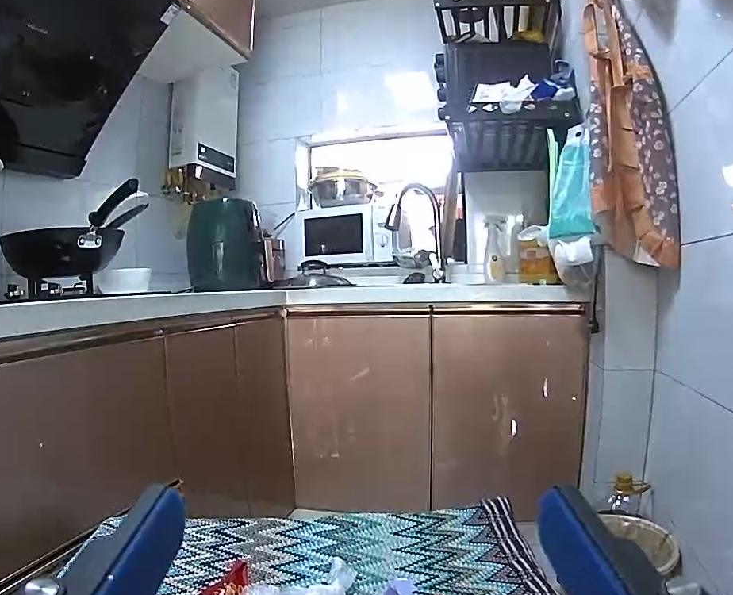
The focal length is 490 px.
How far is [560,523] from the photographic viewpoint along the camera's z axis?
10.0cm

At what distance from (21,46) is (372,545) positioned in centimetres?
125.7

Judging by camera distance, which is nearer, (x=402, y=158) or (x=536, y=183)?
(x=536, y=183)

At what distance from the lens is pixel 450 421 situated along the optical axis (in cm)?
137.7

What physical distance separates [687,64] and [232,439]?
4.424 feet

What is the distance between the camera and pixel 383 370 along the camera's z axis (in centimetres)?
142.4

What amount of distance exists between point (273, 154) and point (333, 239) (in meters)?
0.517

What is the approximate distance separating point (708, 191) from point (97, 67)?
1455 mm

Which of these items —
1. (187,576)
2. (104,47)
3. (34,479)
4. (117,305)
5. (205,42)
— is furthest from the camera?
(205,42)

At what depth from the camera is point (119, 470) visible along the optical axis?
2.440 feet

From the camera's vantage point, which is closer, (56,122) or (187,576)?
(187,576)

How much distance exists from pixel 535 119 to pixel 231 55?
1059 millimetres

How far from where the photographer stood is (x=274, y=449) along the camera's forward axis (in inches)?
54.35

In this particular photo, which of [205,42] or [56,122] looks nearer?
[56,122]

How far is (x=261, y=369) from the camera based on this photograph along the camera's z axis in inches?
52.33

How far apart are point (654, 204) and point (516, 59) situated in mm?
742

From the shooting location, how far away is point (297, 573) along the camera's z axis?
1.665ft

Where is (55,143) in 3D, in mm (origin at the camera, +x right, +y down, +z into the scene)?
(-859, -455, 1112)

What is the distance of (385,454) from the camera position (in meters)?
1.426

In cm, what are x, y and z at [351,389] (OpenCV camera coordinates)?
(-4.7, 27.7, 144.7)

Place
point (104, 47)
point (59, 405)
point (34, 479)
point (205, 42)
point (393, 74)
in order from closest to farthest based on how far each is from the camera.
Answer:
point (34, 479)
point (59, 405)
point (104, 47)
point (205, 42)
point (393, 74)

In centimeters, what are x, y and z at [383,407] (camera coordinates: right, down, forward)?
(5.1, 32.6, 142.4)

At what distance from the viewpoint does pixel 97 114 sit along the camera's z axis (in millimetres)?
1179
